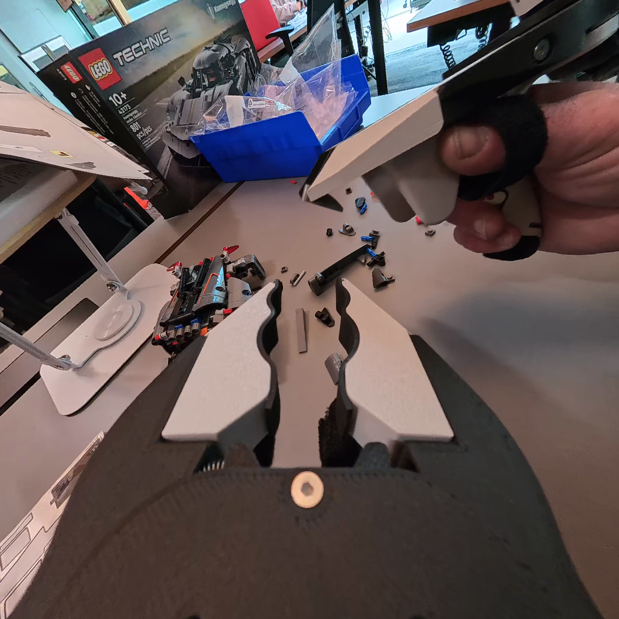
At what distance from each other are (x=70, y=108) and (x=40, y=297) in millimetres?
749

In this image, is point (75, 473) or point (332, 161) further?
point (75, 473)

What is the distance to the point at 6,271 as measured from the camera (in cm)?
77.6

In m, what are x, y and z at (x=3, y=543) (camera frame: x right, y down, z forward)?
(-0.279, 0.213, 0.237)

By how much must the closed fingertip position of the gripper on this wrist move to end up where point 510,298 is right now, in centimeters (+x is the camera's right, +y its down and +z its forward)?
(16.7, 0.6, 6.4)

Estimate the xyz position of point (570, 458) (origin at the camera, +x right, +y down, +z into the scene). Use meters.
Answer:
(0.150, 0.085, 0.149)

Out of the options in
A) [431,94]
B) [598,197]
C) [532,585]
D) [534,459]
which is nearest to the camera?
[532,585]

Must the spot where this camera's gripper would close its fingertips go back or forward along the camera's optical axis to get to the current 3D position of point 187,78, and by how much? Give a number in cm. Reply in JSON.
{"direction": "forward", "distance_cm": 34.2}

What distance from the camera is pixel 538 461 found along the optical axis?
153 mm

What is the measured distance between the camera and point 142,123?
454mm

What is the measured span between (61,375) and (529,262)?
1.847ft

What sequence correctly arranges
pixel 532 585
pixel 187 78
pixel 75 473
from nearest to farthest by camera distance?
pixel 532 585 → pixel 75 473 → pixel 187 78

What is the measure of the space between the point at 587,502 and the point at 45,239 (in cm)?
124.4

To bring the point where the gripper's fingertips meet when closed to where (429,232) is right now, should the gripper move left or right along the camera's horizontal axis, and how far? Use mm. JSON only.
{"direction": "right", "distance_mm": 132}

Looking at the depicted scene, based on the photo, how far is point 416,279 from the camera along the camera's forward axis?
0.26 m

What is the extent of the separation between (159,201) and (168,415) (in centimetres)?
60.6

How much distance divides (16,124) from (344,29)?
2.60 metres

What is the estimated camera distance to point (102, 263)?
38.4 centimetres

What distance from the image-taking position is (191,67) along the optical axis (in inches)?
19.44

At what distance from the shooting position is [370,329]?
0.317 ft

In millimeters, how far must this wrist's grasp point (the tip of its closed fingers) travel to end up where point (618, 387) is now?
201

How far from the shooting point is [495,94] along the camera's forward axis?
0.11 m

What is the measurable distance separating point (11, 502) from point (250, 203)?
1.610 ft

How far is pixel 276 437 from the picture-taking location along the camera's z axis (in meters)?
0.21

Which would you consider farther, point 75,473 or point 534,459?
point 75,473

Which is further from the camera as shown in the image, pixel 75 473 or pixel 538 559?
pixel 75 473

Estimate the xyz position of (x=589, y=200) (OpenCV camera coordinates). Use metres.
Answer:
(0.144, -0.056, 0.133)
